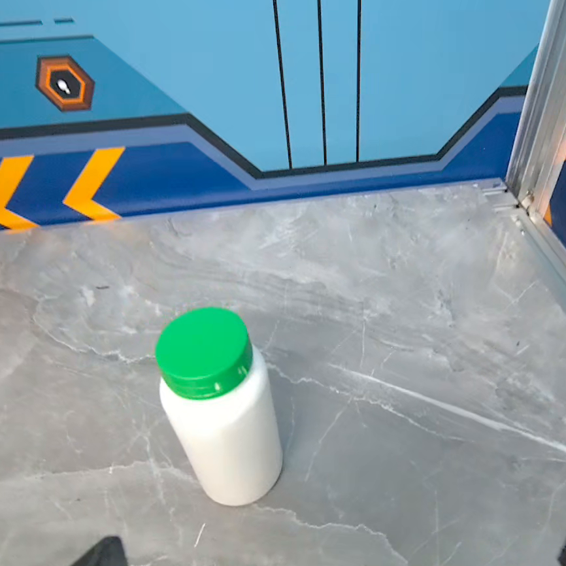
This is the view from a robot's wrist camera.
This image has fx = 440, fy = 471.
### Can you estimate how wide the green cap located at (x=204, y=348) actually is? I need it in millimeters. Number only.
38

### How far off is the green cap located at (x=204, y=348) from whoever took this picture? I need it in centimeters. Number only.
19

